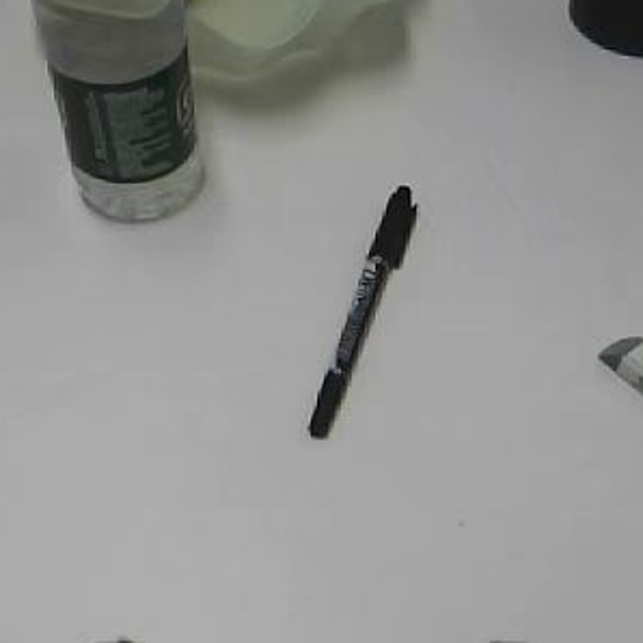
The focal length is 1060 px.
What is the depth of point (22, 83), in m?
0.55
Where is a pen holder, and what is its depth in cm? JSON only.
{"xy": [639, 5], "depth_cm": 53.2}
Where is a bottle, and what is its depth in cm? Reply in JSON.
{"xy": [113, 11], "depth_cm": 40.6}
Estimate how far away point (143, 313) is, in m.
0.46
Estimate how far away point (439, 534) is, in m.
0.39
